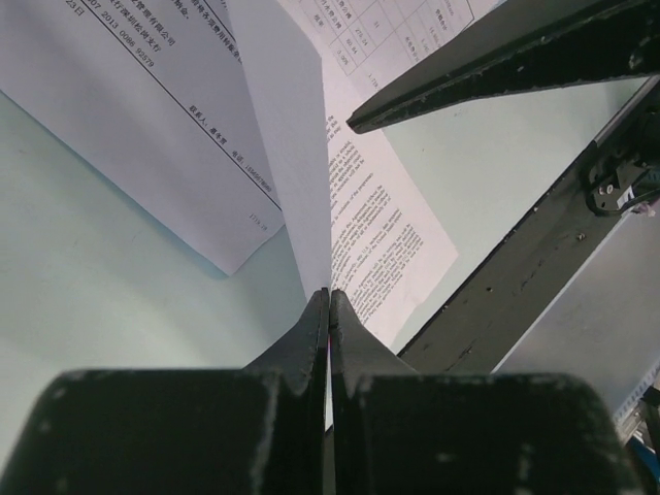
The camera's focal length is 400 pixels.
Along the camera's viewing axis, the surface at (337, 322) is 10.9 centimeters out.
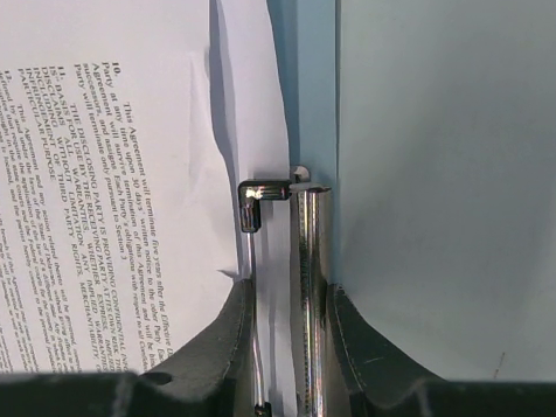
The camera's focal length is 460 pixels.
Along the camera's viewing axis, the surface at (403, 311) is 12.0 centimeters out.
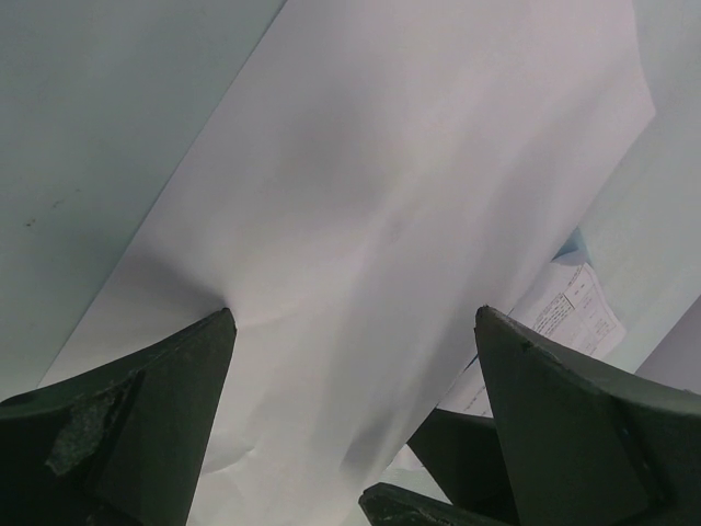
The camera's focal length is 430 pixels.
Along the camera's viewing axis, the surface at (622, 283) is 40.0 centimeters out.
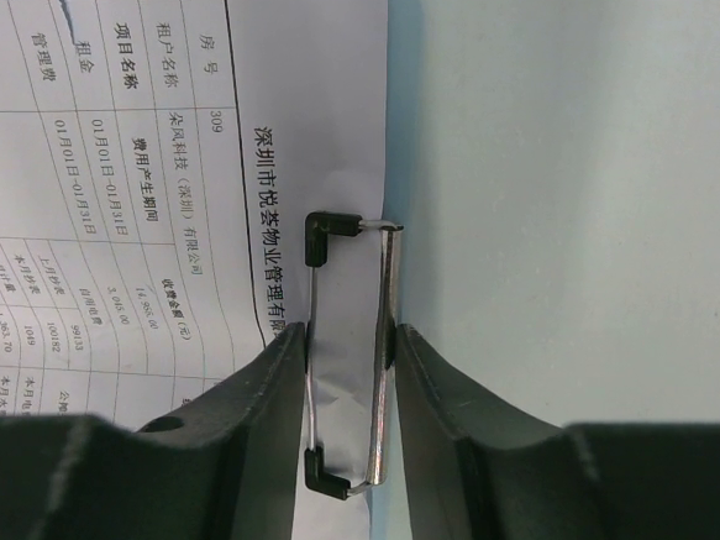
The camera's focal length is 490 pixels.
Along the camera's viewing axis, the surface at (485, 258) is 14.5 centimeters out.
